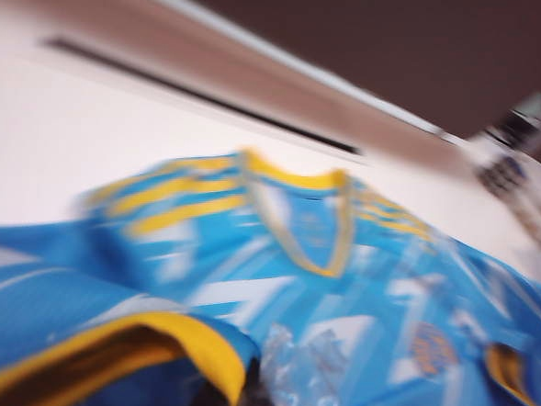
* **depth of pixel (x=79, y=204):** 25.5 cm
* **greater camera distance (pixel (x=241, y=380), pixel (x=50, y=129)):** pixel (x=50, y=129)
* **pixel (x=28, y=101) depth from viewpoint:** 28.0 cm
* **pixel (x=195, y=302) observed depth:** 25.1 cm
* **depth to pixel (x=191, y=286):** 25.6 cm
